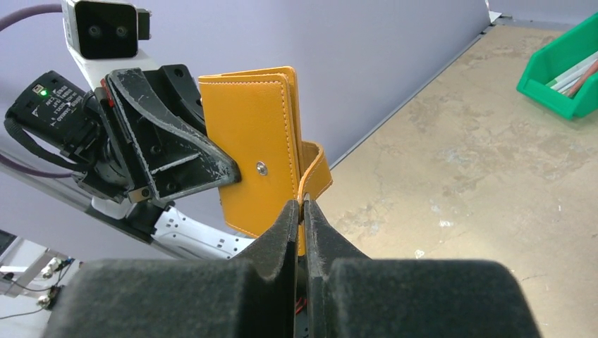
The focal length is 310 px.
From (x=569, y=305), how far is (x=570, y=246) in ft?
0.26

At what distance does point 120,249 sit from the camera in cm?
92.7

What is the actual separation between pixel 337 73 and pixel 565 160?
48.0 cm

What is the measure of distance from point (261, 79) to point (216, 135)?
0.188 ft

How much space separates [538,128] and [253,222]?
56.3 cm

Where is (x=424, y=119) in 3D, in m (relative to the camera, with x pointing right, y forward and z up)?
(0.279, 0.710, 0.127)

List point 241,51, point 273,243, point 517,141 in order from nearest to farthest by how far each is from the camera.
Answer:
point 273,243
point 517,141
point 241,51

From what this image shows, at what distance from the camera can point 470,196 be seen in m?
0.53

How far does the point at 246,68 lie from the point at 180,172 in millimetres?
500

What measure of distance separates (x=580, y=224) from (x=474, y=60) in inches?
18.10

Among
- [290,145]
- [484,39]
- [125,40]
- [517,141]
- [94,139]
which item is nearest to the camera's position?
[290,145]

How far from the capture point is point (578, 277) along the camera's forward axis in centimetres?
38.6

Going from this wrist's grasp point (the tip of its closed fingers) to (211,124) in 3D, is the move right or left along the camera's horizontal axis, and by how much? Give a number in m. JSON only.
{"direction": "left", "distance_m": 0.057}

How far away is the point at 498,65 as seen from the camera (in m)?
0.67

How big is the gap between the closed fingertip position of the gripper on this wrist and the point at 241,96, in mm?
67

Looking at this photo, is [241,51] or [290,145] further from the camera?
[241,51]

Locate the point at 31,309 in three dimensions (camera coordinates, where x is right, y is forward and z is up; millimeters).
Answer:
(-1242, 1376, -616)

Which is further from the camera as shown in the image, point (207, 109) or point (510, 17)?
point (510, 17)

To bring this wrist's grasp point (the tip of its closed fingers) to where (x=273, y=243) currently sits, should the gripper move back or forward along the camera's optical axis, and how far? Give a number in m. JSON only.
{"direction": "back", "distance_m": 0.059}

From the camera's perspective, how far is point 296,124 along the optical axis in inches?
6.12

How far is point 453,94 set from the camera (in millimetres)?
697

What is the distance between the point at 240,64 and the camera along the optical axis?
0.66m

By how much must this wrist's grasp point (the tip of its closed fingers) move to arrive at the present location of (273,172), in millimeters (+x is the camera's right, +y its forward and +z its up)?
(-15, 21, 16)

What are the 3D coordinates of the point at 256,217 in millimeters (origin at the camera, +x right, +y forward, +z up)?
(-31, 194, -28)

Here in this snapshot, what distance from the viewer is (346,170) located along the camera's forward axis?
772mm

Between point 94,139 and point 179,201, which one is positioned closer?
point 94,139

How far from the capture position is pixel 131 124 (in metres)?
0.22
